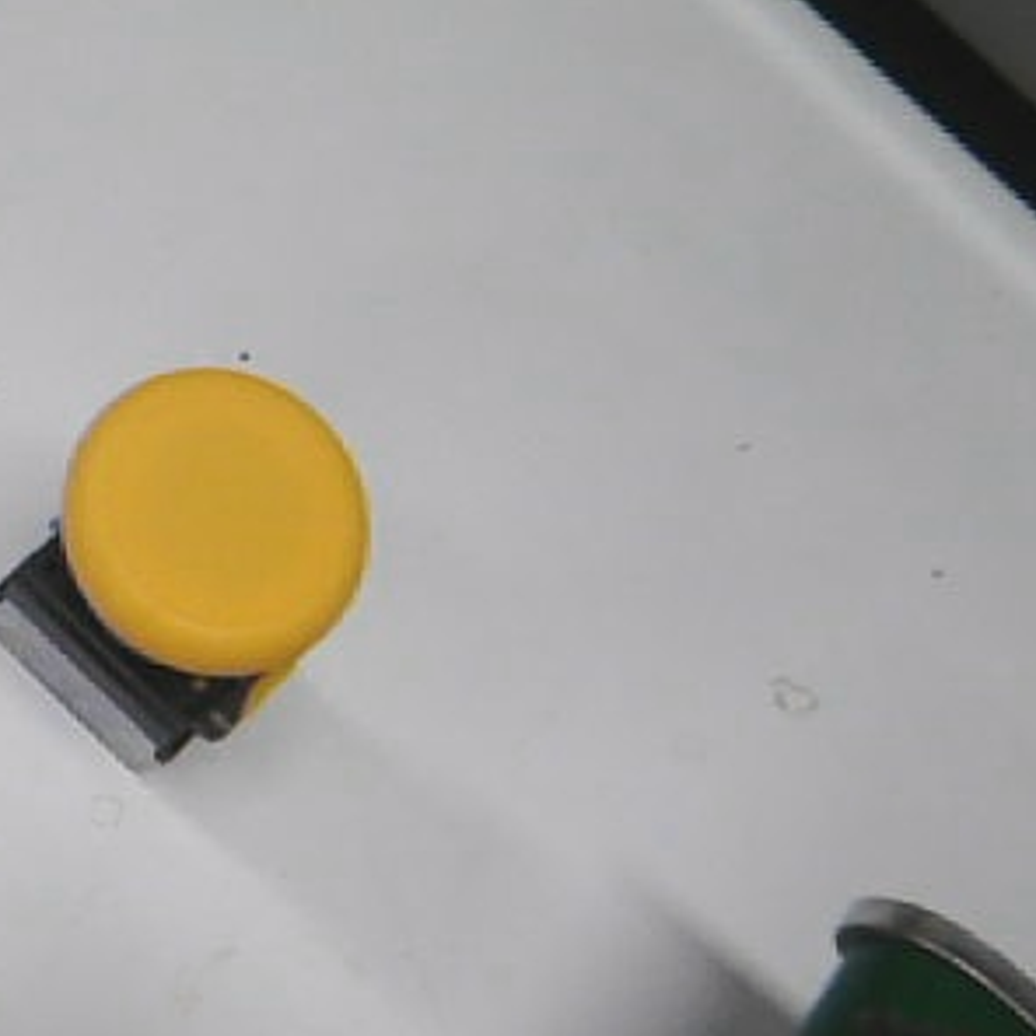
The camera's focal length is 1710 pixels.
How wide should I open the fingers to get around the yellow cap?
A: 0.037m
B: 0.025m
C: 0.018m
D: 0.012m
A: 0.037m
